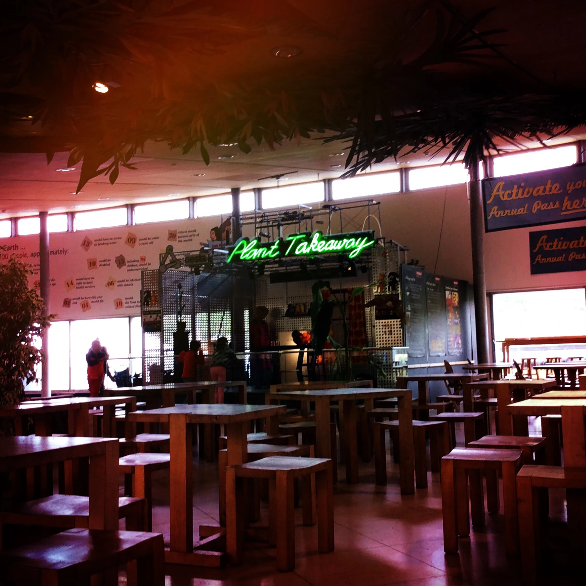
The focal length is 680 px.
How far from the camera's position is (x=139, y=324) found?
15.8m

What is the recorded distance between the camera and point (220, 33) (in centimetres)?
370

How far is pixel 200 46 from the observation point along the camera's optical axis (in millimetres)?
3791

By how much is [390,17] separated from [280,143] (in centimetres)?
131

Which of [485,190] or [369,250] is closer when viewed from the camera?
[485,190]

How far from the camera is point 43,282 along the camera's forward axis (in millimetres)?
15040

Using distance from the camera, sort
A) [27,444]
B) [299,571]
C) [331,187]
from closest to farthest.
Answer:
[27,444]
[299,571]
[331,187]

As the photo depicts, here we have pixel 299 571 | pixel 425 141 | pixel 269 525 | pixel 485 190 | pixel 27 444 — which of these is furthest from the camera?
pixel 485 190

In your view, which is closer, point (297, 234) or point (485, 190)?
point (485, 190)

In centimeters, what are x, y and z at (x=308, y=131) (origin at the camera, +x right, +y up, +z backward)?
(10, 106, -444)

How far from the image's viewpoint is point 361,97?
159 inches

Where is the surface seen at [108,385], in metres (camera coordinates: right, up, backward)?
(-3.42, -1.71, -12.54)

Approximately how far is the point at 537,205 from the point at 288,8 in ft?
11.6

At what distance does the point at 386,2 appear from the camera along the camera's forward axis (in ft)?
12.1

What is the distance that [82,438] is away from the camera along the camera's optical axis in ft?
8.68

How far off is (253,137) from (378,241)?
688 cm

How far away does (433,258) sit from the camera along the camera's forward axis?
13998 millimetres

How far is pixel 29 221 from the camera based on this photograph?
12.1 meters

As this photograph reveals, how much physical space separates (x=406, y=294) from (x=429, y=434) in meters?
5.09

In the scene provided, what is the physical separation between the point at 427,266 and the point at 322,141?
293 inches

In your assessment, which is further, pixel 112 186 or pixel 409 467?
pixel 112 186

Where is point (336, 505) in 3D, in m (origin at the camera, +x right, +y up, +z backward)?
(0.29, -1.44, -4.57)

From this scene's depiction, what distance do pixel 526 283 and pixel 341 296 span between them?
3.61 metres
